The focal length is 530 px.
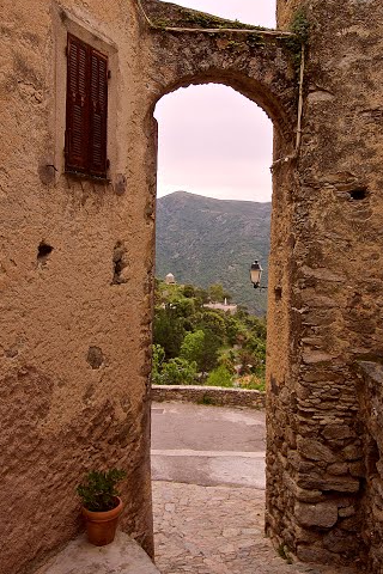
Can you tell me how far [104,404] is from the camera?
5.19m

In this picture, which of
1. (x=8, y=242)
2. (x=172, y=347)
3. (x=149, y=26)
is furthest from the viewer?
(x=172, y=347)

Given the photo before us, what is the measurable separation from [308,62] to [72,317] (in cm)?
393

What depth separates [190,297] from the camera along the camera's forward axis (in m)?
23.8

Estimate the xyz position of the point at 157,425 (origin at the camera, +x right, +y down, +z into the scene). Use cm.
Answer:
(-75, 296, 1185)

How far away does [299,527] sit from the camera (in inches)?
248

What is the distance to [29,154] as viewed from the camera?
13.0 feet

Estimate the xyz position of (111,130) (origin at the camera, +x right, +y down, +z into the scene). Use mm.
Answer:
(-767, -1516, 5033)

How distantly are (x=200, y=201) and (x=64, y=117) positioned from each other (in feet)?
199

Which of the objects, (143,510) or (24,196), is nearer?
(24,196)

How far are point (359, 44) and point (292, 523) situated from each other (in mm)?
5557

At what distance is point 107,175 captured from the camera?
499 cm

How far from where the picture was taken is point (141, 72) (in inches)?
221

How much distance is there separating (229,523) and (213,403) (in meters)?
5.72

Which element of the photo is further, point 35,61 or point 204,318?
point 204,318

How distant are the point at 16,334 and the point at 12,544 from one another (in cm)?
153

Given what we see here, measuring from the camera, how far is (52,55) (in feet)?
13.6

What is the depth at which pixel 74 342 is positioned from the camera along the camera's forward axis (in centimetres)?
467

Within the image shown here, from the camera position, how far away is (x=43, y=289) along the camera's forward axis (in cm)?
421

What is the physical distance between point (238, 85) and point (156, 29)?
1.32 metres

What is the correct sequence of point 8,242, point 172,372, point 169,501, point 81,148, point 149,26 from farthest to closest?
point 172,372, point 169,501, point 149,26, point 81,148, point 8,242

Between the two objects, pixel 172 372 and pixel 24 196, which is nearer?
pixel 24 196

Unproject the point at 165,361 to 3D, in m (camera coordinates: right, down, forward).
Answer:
(-0.89, 2.50, 18.53)
